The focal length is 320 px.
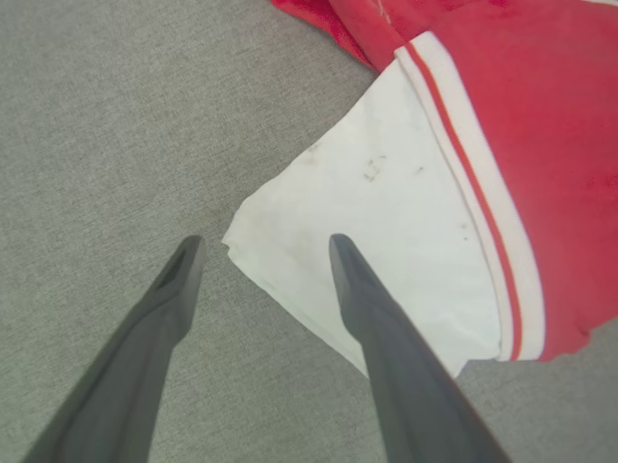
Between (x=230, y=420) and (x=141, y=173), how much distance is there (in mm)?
129

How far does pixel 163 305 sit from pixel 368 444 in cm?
13.5

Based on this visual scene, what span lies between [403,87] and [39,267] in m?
0.200

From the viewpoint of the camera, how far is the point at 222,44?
0.162 metres

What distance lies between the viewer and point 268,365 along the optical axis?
0.151m

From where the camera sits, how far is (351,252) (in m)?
0.094

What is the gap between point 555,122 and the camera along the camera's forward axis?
148 mm

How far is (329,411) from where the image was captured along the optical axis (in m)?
0.153

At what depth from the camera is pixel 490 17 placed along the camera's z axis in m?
0.154

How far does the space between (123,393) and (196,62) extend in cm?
16.1

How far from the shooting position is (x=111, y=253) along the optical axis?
0.484ft

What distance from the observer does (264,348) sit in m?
0.151

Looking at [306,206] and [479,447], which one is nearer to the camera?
[479,447]

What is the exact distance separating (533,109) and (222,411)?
0.664ft

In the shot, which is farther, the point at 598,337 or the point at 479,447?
the point at 598,337

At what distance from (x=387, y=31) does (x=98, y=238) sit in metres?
0.173

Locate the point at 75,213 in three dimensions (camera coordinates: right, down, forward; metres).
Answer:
(-0.118, -0.009, 0.148)

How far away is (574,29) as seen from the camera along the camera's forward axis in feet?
0.524

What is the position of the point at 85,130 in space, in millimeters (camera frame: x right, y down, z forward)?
(-117, -53, 152)

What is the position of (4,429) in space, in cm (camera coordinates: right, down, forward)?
(-15.1, 10.0, 13.9)

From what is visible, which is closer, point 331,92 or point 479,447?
point 479,447
